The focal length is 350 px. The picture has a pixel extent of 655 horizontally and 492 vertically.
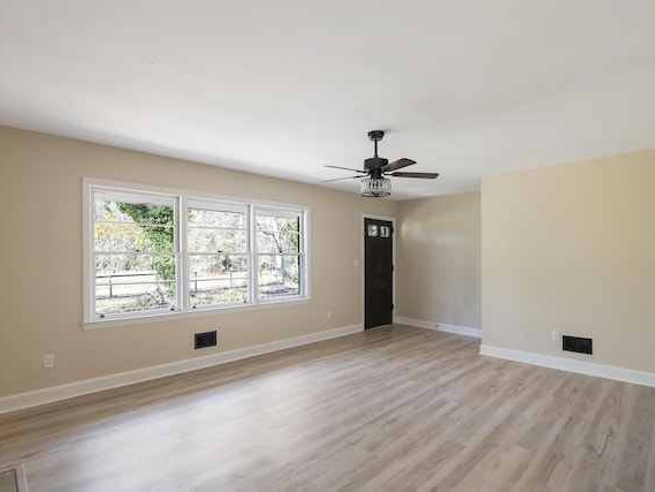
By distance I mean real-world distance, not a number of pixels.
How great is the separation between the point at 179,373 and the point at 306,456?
2341mm

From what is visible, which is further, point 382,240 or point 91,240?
point 382,240

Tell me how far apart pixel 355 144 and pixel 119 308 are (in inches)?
124

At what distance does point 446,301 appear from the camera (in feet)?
22.3

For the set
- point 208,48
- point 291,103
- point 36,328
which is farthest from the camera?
point 36,328

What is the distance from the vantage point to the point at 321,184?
5945 millimetres

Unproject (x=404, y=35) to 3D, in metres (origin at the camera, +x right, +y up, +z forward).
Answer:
(0.41, 1.13, 1.91)

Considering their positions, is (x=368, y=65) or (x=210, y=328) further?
(x=210, y=328)

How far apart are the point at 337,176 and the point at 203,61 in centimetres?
328

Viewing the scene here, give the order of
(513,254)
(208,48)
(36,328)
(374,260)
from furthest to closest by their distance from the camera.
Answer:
(374,260)
(513,254)
(36,328)
(208,48)

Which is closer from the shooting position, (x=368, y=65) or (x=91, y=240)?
(x=368, y=65)

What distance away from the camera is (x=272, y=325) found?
17.2 feet

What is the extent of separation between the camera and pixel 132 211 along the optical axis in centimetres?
399

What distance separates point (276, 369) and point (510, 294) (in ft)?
10.9

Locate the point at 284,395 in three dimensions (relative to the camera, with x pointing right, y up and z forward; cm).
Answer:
(-44, -152, 358)

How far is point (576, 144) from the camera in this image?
3.82 meters

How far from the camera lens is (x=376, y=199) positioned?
7031 millimetres

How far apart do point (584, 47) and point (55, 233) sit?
14.7 feet

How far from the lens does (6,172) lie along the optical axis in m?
3.15

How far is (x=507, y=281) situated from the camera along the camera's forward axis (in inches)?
197

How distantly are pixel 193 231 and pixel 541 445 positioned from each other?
4.12 m

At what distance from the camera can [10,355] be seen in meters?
3.14

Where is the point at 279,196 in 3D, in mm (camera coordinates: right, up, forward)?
(-751, 760, 5404)
